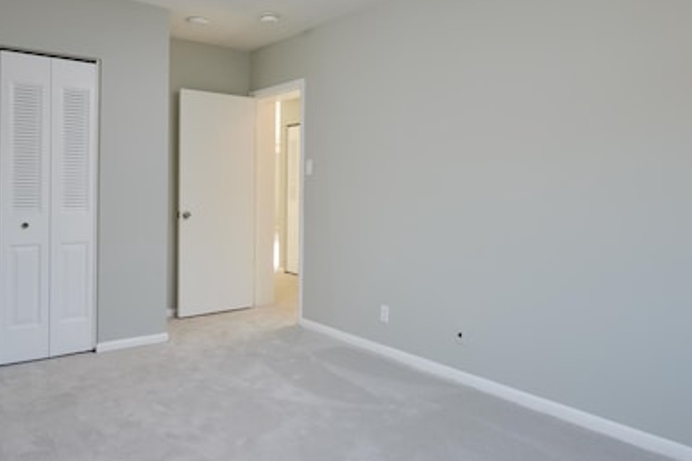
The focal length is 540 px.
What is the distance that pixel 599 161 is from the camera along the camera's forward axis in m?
2.92

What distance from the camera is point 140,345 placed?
4035 millimetres

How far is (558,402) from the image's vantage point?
314 cm

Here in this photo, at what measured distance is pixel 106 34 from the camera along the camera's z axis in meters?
3.71

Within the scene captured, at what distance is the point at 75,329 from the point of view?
378 centimetres

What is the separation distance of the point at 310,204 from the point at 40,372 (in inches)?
94.9

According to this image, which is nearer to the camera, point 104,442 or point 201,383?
point 104,442

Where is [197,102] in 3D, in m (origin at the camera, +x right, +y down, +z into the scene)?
(-1.37, -1.18, 4.82)

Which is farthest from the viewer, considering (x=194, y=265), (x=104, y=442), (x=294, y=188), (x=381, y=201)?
(x=294, y=188)

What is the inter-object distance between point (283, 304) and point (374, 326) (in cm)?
163

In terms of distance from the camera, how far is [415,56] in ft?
12.4

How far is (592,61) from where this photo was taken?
2.91 m

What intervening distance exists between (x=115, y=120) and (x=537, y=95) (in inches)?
112

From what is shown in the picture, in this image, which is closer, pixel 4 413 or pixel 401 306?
pixel 4 413

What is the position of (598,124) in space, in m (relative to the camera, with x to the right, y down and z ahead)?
(1.28, -0.55, 2.91)

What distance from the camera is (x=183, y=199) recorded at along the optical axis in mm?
4801

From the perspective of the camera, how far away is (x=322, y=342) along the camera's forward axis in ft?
14.4

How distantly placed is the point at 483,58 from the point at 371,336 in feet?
7.04

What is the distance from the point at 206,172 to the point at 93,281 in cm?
153

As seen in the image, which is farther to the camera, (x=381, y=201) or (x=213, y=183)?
(x=213, y=183)

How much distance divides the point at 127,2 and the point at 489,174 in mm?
2843

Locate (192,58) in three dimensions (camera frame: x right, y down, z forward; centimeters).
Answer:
(-146, -163, 491)

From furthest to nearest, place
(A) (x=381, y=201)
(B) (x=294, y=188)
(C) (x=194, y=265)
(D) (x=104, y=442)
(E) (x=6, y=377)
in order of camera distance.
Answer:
1. (B) (x=294, y=188)
2. (C) (x=194, y=265)
3. (A) (x=381, y=201)
4. (E) (x=6, y=377)
5. (D) (x=104, y=442)
